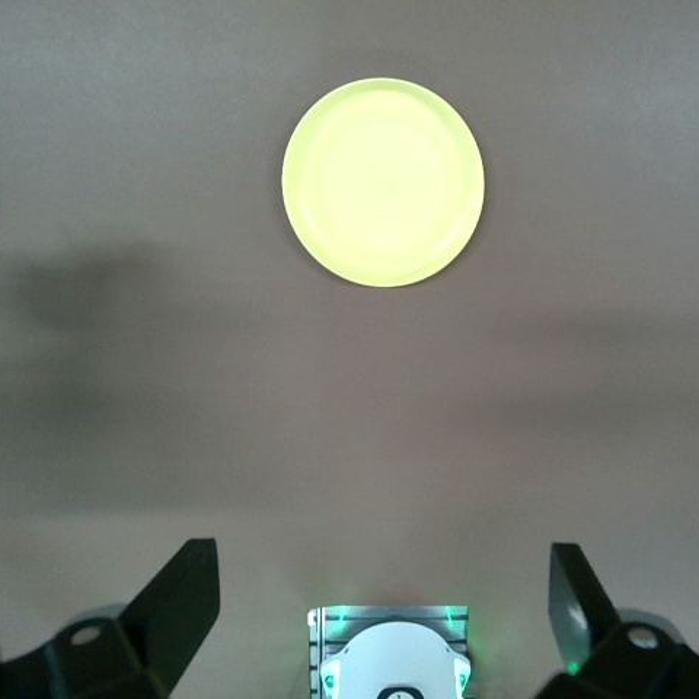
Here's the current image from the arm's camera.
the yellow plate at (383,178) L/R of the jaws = left
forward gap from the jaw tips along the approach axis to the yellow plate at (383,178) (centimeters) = 38.4
